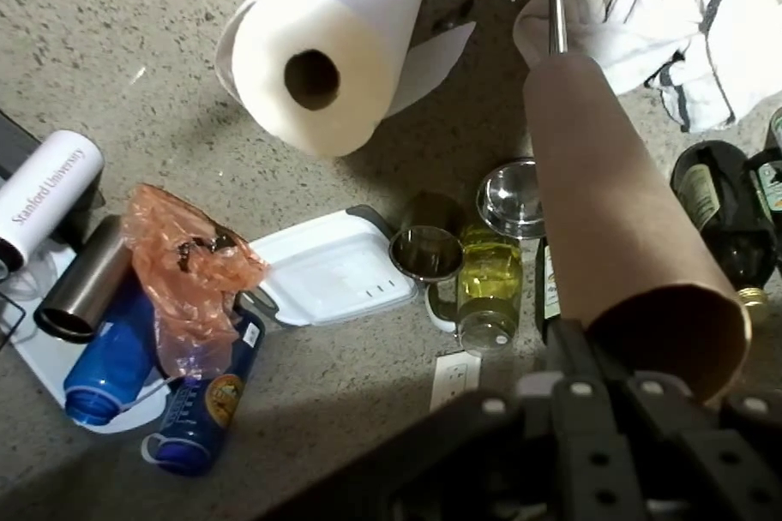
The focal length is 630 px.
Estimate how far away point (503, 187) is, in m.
0.843
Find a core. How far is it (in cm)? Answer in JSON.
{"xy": [612, 196], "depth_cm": 18.7}
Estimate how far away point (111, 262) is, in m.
0.926
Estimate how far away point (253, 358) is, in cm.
109.7
